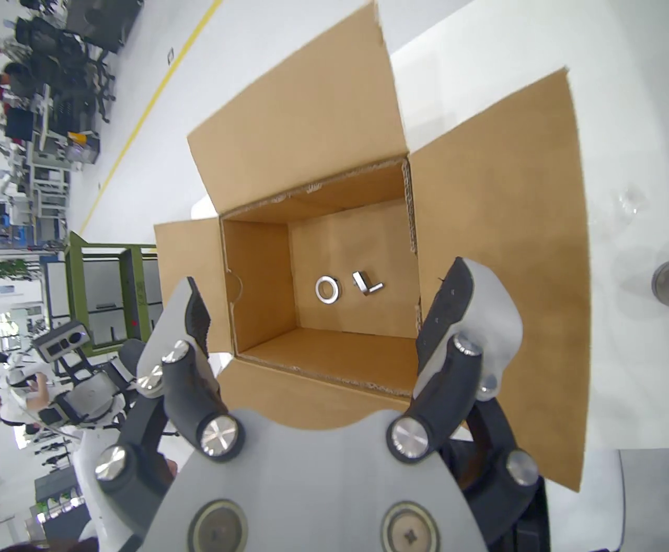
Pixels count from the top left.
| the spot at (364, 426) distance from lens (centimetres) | 6.2 |
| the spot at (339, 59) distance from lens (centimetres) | 21.3 |
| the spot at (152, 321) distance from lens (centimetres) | 171.5 |
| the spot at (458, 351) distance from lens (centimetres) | 7.1 |
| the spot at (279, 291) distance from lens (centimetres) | 49.3 |
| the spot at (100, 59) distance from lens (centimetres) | 267.5 |
